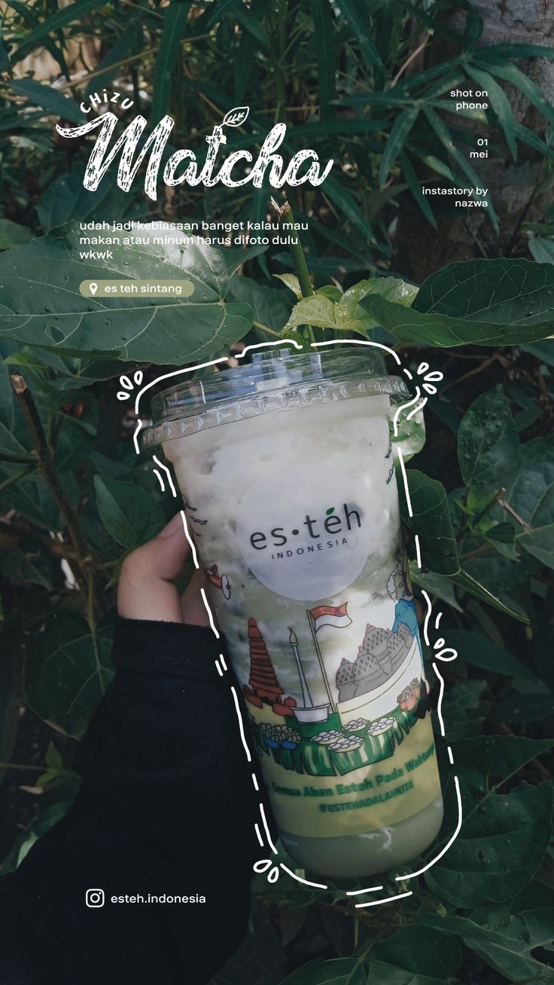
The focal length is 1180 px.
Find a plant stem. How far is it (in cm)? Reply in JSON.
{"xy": [53, 478], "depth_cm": 50.5}
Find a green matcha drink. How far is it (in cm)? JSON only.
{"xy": [314, 597], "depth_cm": 42.6}
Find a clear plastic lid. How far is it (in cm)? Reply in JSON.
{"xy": [269, 388], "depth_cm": 42.2}
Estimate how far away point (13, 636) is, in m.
0.63
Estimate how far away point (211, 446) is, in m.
0.42
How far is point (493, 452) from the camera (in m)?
0.53
